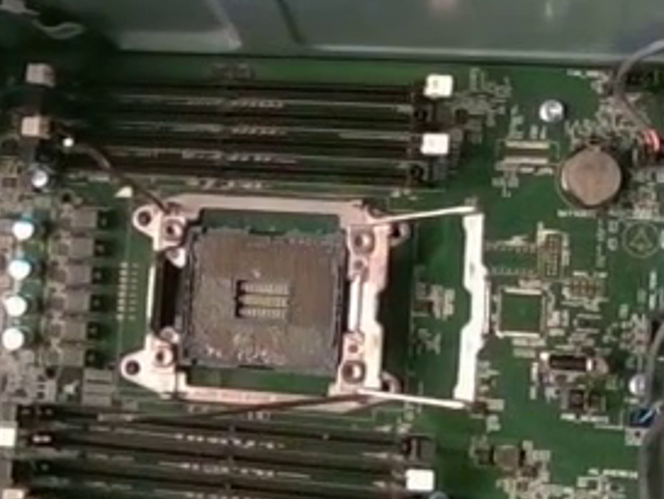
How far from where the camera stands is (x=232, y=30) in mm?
332

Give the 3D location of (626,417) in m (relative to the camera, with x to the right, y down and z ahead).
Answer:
(0.099, 0.057, 0.326)

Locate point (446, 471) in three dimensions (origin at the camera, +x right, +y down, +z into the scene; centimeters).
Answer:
(3.9, 7.6, 33.1)

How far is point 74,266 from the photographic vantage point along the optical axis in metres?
0.349

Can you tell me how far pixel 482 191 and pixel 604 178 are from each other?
4.1 cm

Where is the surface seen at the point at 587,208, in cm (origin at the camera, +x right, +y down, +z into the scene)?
(8.7, -1.4, 33.3)

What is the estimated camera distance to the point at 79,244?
0.349 metres

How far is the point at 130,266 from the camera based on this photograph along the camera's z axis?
350mm

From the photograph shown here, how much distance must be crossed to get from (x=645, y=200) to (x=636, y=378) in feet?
0.199

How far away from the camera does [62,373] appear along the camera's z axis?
1.149 feet

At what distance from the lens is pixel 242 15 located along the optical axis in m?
0.316

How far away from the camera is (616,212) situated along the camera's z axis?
33.4cm

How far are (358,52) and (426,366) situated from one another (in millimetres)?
112

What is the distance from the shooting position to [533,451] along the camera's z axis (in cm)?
32.9

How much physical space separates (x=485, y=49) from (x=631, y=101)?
0.054 meters

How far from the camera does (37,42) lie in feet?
1.149

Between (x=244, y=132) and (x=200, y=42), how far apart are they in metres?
0.036

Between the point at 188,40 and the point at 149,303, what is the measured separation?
0.096 metres
